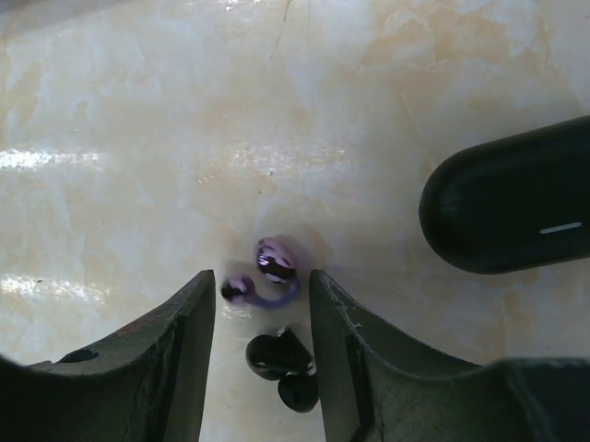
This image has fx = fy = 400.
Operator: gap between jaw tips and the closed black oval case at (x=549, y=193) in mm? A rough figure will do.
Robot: approximately 94 mm
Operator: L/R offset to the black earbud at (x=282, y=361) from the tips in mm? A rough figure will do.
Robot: right 7 mm
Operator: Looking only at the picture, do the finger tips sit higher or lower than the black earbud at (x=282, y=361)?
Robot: higher
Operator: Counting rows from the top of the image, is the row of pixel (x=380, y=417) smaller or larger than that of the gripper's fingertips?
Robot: larger
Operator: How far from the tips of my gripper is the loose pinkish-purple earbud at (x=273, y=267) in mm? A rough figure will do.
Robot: approximately 6 mm
